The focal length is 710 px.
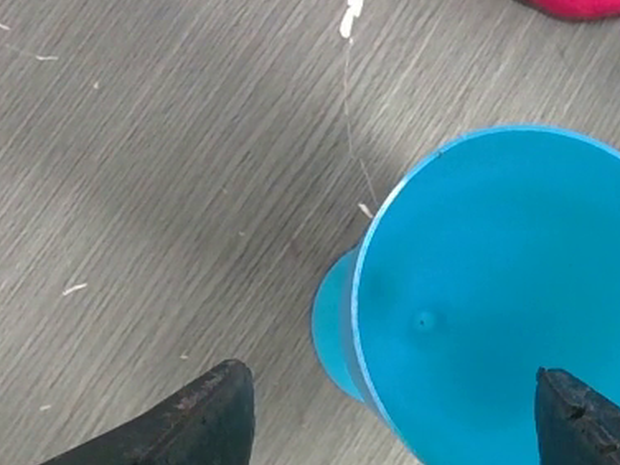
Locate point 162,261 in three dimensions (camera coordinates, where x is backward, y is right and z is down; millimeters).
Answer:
(-306, -60, 13)

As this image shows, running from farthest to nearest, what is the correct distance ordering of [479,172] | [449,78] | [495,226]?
[449,78] > [495,226] > [479,172]

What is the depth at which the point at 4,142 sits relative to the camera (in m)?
0.307

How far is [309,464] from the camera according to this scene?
0.300m

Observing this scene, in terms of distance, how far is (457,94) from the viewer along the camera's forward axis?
32.2 cm

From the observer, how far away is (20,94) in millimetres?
310

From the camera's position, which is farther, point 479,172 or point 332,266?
point 332,266

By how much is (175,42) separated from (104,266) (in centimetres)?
9.9

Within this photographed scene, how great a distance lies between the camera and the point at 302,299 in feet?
1.009

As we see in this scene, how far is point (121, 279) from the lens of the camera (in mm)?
304

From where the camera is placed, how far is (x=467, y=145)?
0.156 m

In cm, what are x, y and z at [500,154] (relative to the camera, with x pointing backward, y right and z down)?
(-16.3, 4.5, -1.8)

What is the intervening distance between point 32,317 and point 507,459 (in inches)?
8.13

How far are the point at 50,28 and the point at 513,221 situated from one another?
215 mm

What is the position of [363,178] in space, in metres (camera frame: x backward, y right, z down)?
(-0.315, 0.024, -0.023)

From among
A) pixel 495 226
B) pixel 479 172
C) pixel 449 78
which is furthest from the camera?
pixel 449 78

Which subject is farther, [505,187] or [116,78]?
[116,78]

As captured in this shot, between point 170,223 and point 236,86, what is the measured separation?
0.065 metres

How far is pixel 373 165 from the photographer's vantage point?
1.037 ft

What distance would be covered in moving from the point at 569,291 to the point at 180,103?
188 mm

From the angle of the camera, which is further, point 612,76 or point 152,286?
point 612,76

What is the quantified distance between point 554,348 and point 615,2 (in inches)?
7.74

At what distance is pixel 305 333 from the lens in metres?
0.306
